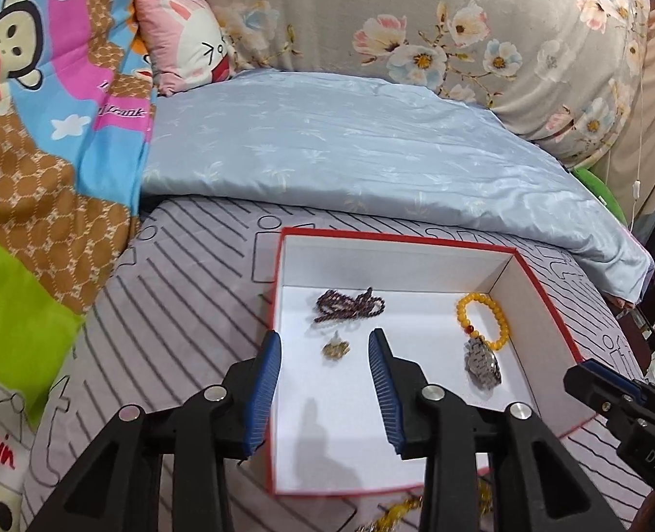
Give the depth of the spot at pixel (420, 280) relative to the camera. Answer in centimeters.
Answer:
27.3 cm
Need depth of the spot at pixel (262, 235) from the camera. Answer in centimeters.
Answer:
31.4 cm
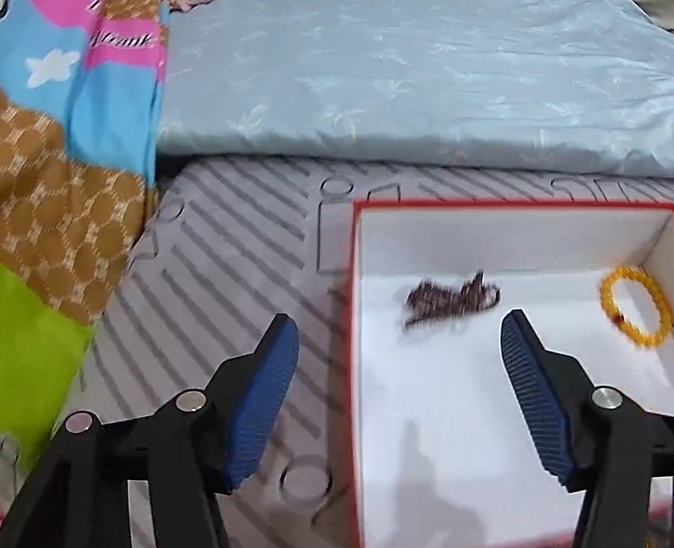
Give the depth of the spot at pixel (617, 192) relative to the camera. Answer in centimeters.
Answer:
32.2 cm
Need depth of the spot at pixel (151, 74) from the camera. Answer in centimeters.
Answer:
38.0 cm
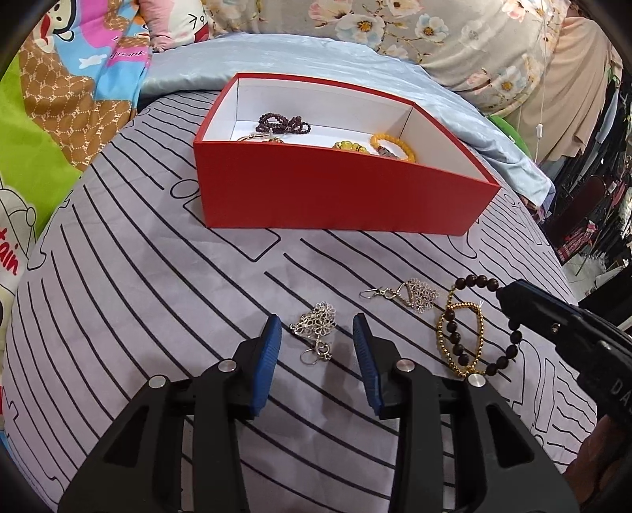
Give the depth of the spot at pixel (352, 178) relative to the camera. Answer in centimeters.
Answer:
13.7 cm
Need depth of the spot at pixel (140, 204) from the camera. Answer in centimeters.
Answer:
15.1 cm
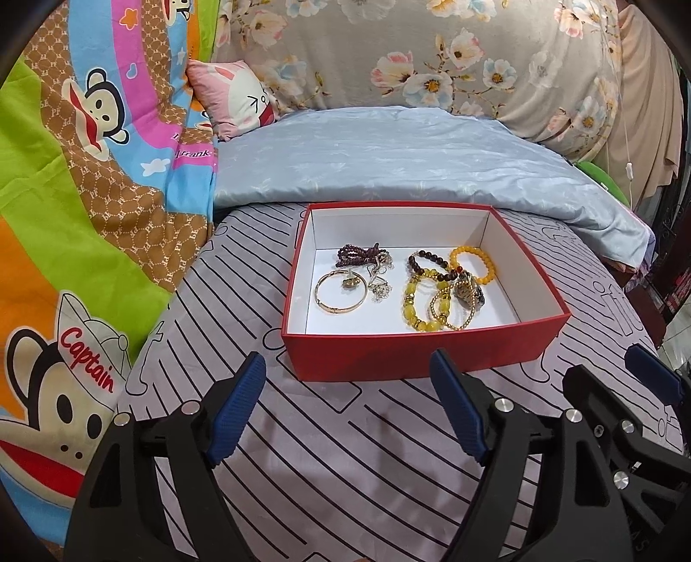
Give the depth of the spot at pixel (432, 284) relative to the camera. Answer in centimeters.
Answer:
28.3 cm
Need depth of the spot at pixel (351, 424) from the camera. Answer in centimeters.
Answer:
17.9 cm
